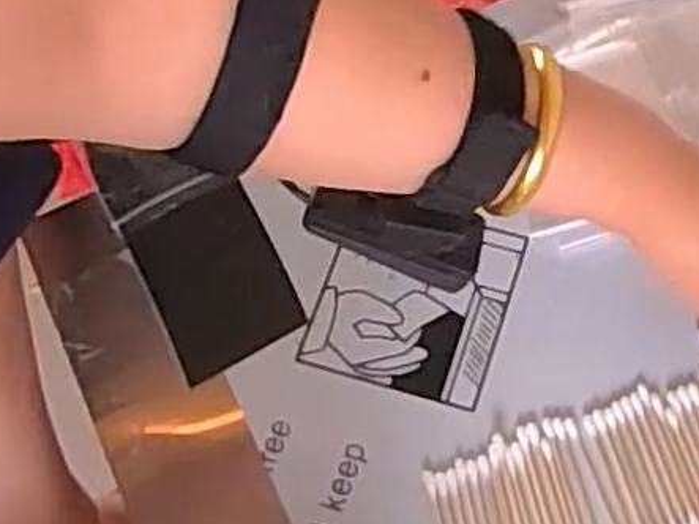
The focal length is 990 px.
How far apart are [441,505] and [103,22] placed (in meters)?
0.25

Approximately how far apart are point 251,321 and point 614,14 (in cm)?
24.3

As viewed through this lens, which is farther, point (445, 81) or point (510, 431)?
point (510, 431)

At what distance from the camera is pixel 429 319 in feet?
1.55

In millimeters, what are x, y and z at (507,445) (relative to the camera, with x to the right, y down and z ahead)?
(71, 83, 438)

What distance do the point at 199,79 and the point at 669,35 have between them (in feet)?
0.93

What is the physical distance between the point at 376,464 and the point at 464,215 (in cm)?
14.3

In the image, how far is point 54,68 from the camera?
28.6 cm

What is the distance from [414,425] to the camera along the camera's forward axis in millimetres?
454

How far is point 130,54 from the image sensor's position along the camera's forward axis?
0.29 meters

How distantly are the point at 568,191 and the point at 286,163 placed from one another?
10.4cm

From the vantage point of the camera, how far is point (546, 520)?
0.42 meters

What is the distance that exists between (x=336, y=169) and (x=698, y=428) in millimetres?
208

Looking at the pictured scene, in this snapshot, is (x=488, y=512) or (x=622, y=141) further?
(x=488, y=512)

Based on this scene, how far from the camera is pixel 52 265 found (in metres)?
0.53

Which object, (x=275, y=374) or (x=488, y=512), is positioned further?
(x=275, y=374)

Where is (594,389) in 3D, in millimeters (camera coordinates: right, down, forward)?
(113, 59, 443)

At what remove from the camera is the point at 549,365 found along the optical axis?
0.45m

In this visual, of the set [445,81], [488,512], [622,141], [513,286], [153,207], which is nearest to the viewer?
[445,81]

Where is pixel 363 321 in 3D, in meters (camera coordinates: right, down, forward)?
(0.008, 0.029, 0.480)

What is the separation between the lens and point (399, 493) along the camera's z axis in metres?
0.44

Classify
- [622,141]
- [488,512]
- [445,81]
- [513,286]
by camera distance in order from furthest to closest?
[513,286] > [488,512] > [622,141] > [445,81]

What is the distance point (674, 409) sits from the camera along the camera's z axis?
1.412ft
